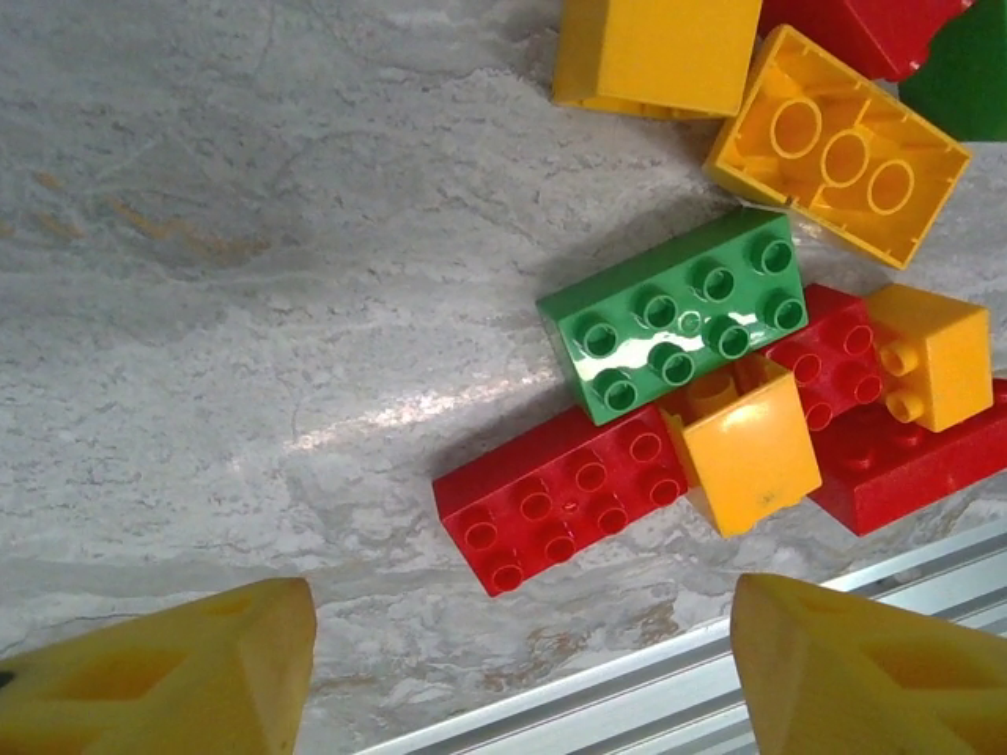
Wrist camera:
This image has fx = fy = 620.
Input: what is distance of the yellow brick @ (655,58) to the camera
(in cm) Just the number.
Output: 11.8
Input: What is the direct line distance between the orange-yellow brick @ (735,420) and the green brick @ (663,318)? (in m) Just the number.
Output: 0.032
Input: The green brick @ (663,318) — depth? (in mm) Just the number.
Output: 150
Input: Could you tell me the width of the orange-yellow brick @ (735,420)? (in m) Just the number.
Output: 0.033
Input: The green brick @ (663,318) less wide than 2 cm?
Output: nope
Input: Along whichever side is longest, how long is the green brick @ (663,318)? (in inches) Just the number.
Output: 2.4
